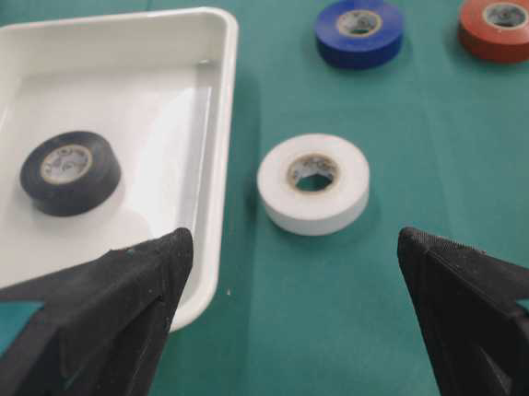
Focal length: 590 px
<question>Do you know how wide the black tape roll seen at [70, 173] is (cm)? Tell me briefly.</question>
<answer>About 6.3 cm, judging by the image.</answer>
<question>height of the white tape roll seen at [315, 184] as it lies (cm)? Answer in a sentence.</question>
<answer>I'd say 2.1 cm.</answer>
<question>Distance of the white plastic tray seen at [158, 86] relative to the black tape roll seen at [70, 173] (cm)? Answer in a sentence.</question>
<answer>I'd say 11.9 cm.</answer>
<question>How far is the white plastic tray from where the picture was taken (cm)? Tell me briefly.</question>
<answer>Close to 49.4 cm.</answer>
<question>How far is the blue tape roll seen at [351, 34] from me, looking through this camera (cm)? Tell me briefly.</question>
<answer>Estimated at 48.6 cm.</answer>
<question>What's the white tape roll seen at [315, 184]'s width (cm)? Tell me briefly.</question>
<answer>About 7.4 cm.</answer>
